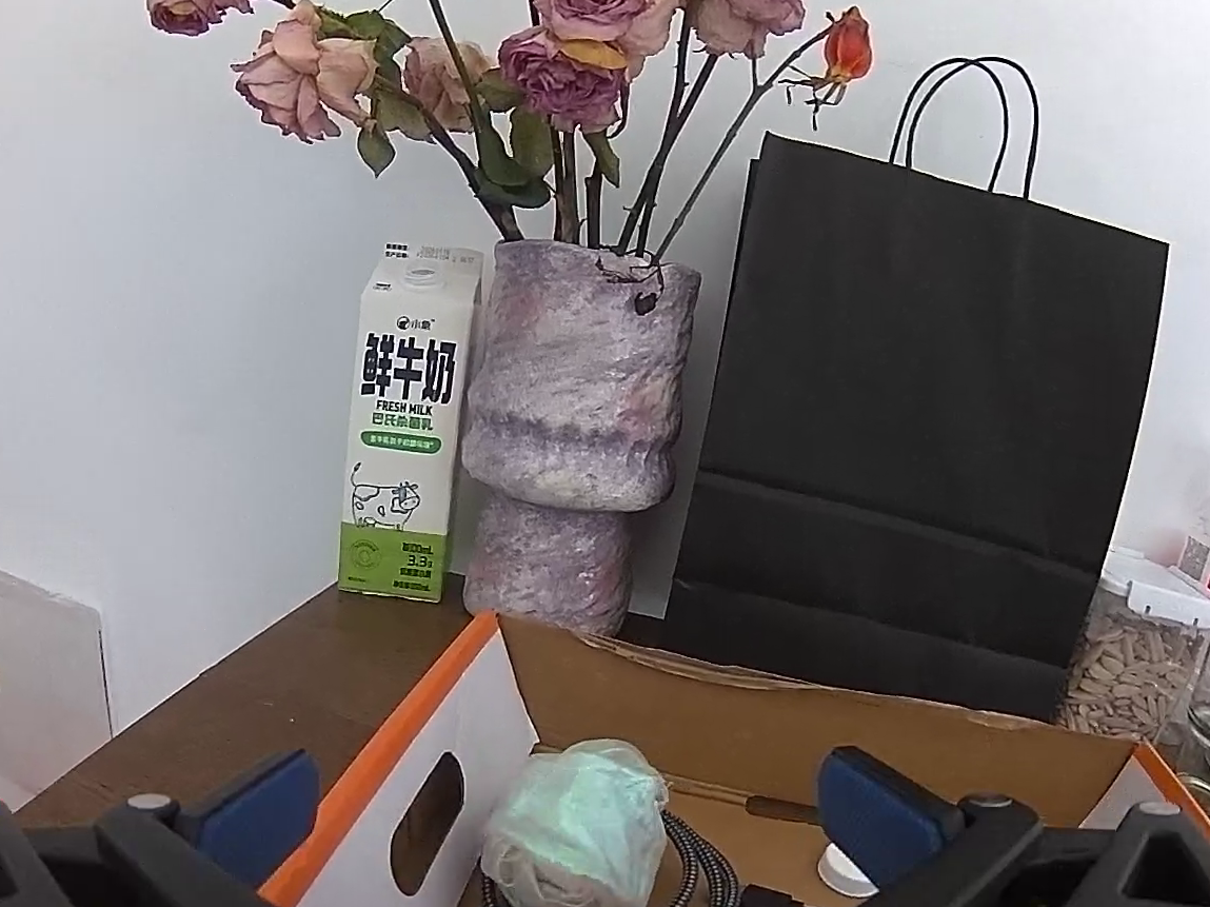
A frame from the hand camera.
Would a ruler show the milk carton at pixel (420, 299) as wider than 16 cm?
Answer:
nope
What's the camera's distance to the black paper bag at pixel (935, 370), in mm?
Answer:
385 mm
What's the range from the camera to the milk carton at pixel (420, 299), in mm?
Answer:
450 mm
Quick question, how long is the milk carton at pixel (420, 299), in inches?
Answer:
8.9 in
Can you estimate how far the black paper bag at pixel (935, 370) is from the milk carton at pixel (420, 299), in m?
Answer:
0.300 m
